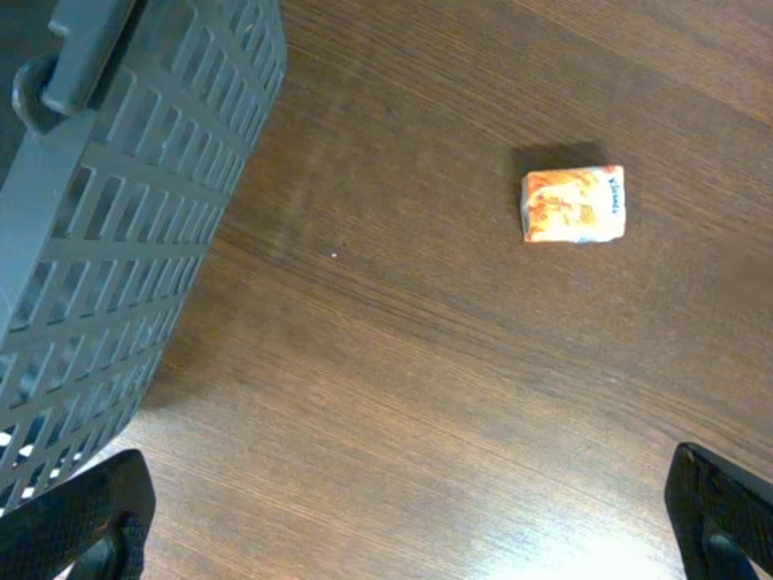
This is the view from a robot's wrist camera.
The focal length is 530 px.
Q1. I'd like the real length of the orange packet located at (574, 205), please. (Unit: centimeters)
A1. About 7.9 cm, I think.

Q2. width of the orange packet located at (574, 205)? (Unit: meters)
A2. It measures about 0.055 m.

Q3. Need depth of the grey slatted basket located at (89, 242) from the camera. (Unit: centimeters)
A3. 21.0 cm, roughly.

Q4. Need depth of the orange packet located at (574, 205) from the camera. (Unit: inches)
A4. The depth is 15.6 in.

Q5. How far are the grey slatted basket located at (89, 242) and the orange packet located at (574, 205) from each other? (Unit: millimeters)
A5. About 317 mm.

